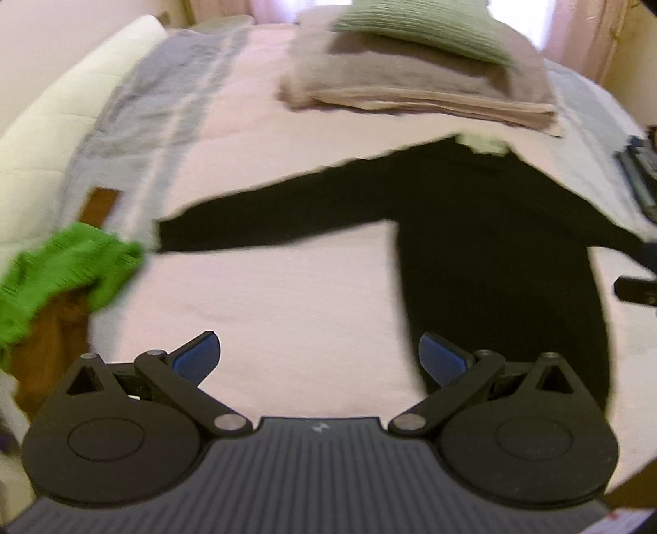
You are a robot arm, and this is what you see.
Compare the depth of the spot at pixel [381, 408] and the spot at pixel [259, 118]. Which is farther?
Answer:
The spot at pixel [259, 118]
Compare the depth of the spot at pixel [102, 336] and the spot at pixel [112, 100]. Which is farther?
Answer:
The spot at pixel [112, 100]
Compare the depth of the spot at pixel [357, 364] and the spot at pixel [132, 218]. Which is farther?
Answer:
The spot at pixel [132, 218]
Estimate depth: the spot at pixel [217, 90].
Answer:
29.9 inches
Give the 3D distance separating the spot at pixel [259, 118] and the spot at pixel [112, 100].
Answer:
22.2 inches
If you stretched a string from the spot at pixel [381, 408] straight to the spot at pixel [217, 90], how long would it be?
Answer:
35.9 inches
